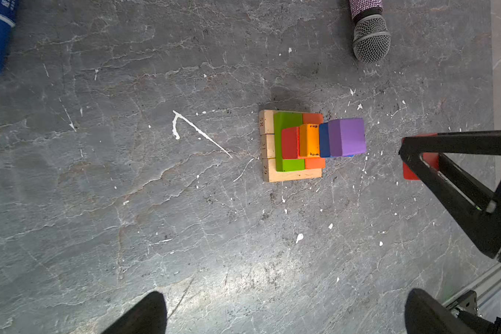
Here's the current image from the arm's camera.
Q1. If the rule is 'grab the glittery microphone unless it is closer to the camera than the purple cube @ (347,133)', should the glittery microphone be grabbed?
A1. yes

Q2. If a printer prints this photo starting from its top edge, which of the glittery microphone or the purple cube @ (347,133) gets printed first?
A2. the glittery microphone

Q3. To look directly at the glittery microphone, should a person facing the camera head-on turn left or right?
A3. left

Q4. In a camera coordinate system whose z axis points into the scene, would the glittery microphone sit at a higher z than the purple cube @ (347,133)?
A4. yes

